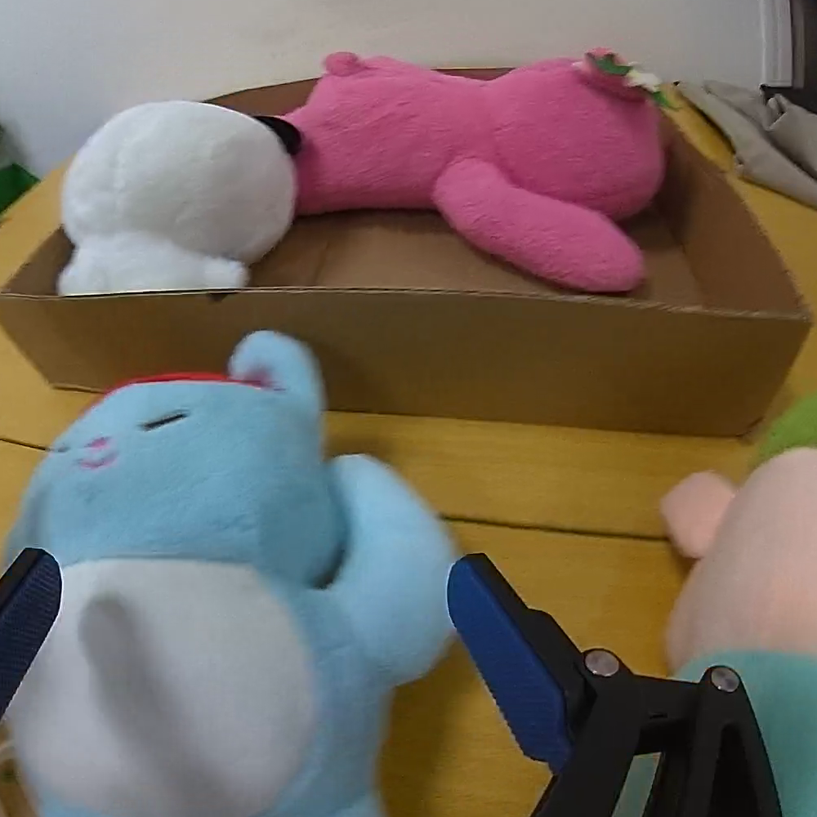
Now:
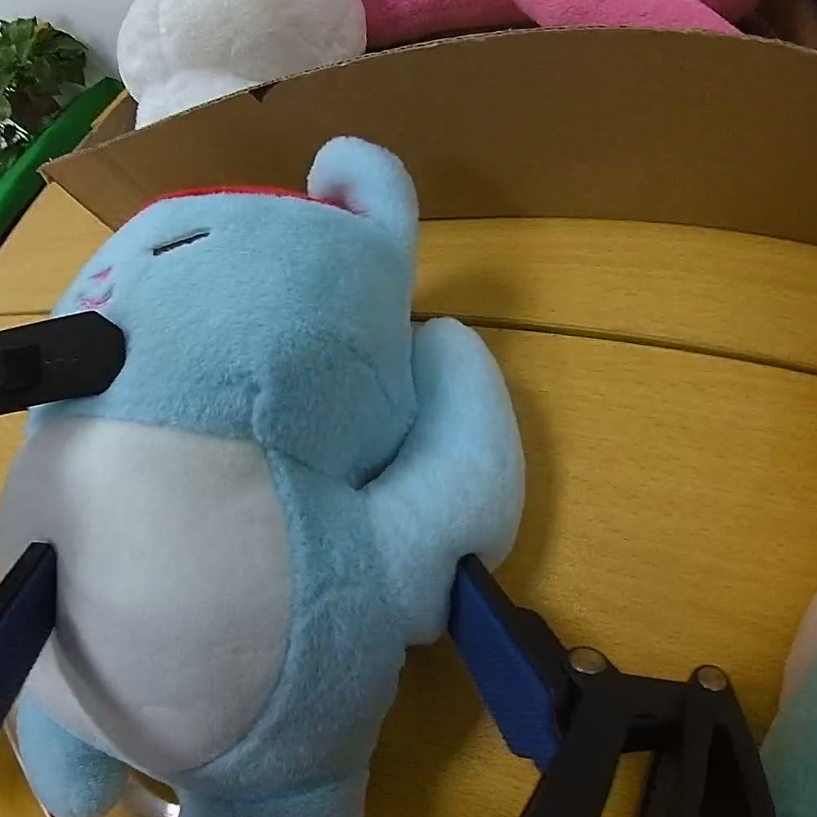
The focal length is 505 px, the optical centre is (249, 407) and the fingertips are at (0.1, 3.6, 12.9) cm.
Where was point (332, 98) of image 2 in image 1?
[272, 308]
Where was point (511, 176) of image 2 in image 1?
[403, 380]
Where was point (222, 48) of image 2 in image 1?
[170, 215]
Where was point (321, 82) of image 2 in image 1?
[270, 298]
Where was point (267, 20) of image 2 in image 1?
[215, 194]
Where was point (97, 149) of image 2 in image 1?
[46, 300]
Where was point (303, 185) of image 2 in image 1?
[226, 362]
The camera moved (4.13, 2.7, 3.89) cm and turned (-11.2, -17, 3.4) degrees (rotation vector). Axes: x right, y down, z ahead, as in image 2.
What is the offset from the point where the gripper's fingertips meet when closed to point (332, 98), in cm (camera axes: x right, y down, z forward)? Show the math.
Same point in image 1: (272, 308)
Lens distortion: too large to triangulate
Depth ≈ 16.4 cm
Right of the camera ≈ 3.2 cm
Down from the camera ≈ -11.8 cm
From the fingertips = (right, down, depth) - fingertips = (3.2, -11.8, 16.4) - (0.1, 3.6, 12.9) = (3.1, -15.4, 3.5) cm
Between the fingers? no
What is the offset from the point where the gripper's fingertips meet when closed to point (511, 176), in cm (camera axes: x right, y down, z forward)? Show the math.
Same point in image 1: (403, 380)
Lens distortion: too large to triangulate
Depth ≈ 15.7 cm
Right of the camera ≈ 9.9 cm
Down from the camera ≈ -8.7 cm
From the fingertips = (right, down, depth) - fingertips = (9.9, -8.7, 15.7) - (0.1, 3.6, 12.9) = (9.8, -12.3, 2.8) cm
Between the fingers? no
